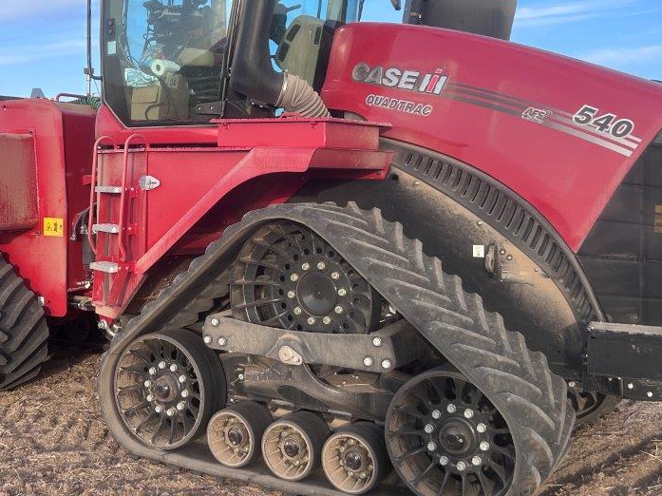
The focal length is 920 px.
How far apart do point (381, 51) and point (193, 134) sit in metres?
1.07

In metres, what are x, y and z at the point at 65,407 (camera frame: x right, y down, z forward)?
(-1.59, 0.96, 5.45)

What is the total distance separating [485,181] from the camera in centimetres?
418

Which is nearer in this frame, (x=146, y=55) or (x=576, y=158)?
(x=576, y=158)

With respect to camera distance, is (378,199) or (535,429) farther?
(378,199)

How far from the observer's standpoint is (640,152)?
3.95 meters

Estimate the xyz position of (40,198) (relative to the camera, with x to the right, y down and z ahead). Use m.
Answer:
(-1.82, -0.31, 5.59)

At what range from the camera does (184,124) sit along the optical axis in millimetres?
4981

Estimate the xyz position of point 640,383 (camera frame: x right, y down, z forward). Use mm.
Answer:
(1242, 539, 3945)

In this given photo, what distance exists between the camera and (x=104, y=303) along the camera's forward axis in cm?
504

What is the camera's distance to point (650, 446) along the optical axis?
5.32m

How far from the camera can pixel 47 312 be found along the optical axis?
5.65 m

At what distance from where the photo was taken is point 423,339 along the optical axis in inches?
159

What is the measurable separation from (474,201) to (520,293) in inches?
17.4

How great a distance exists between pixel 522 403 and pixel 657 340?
66 cm

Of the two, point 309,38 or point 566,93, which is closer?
point 566,93

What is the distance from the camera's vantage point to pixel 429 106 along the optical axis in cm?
434

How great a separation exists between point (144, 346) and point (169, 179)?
0.88 meters

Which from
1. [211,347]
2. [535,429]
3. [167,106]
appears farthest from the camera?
[167,106]

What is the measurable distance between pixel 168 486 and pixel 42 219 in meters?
2.13

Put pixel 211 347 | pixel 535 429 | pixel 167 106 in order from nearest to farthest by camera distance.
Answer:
pixel 535 429 → pixel 211 347 → pixel 167 106

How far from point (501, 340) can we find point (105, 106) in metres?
2.84

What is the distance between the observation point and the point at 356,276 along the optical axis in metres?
4.00
